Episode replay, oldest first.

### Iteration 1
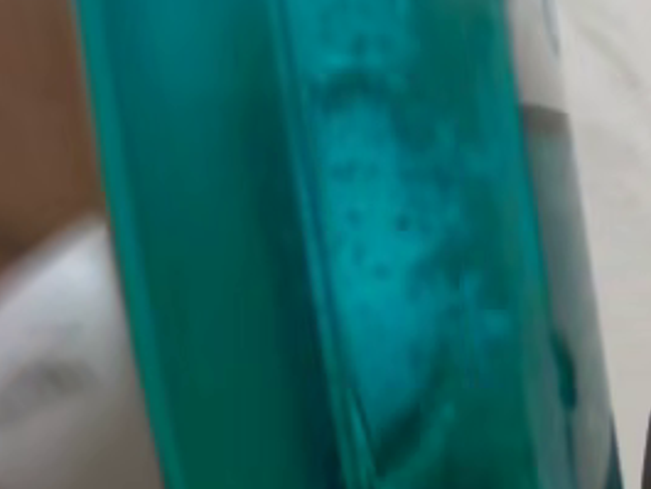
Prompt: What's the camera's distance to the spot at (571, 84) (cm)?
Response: Its depth is about 23.1 centimetres.

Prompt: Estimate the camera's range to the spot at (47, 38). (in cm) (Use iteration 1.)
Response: About 27.5 centimetres.


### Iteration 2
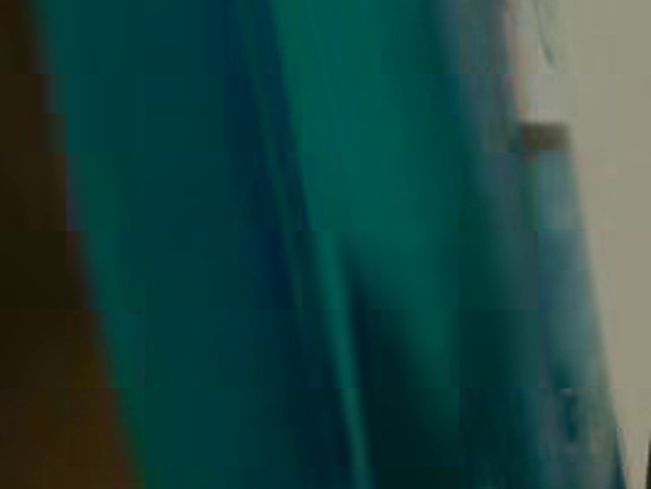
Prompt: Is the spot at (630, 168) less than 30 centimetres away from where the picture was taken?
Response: Yes

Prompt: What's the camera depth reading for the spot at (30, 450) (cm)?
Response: 15.3 centimetres, roughly.

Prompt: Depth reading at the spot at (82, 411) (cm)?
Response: Looks like 16.1 centimetres.

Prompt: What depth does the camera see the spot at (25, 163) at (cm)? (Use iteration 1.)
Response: Approximately 24.6 centimetres.


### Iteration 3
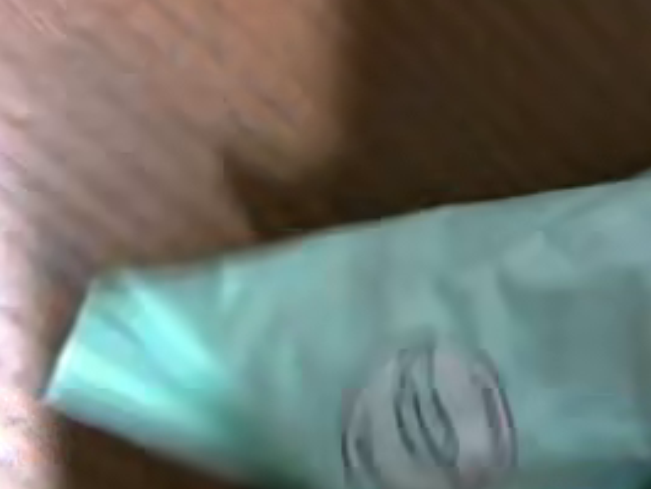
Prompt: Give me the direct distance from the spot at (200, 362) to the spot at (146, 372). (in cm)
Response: Roughly 0.6 centimetres.

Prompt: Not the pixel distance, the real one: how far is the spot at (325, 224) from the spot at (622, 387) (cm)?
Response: 3.8 centimetres or so.

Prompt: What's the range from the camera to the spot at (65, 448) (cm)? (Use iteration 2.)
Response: Looks like 15.8 centimetres.

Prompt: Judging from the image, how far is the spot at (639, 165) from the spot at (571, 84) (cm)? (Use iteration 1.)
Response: About 3.3 centimetres.

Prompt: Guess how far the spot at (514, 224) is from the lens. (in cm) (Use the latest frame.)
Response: About 8.5 centimetres.

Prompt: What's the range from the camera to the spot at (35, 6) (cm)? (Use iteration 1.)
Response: The depth is 27.9 centimetres.

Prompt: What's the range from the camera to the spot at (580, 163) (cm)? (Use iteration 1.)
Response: Its depth is about 24.1 centimetres.

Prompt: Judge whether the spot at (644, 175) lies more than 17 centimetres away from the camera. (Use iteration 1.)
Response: Yes

